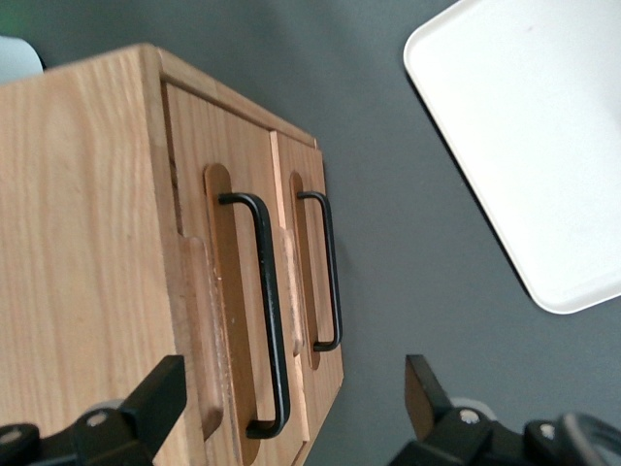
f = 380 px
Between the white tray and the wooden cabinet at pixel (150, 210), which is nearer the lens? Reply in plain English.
Looks like the wooden cabinet.
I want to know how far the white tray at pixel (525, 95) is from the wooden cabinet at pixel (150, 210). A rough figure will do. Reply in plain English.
Around 43 centimeters.
